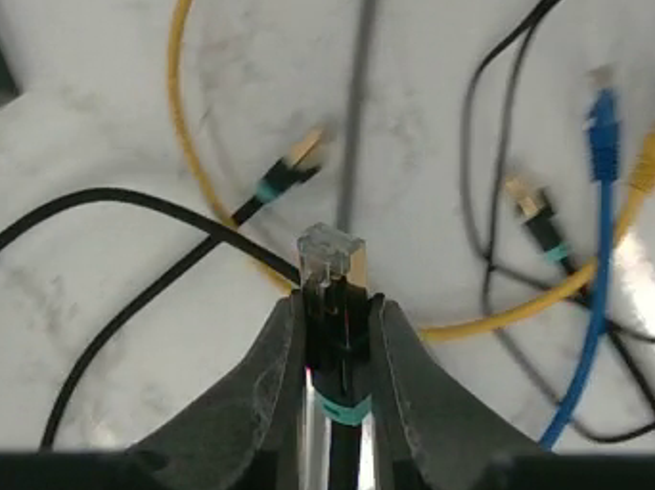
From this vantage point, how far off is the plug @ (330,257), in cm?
13.6 centimeters

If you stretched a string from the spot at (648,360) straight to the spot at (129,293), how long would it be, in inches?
9.7 inches

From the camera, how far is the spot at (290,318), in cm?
13.0 centimeters

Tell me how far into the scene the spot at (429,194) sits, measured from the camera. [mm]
332 millimeters

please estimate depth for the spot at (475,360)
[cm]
33.5 centimeters

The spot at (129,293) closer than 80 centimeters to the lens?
yep

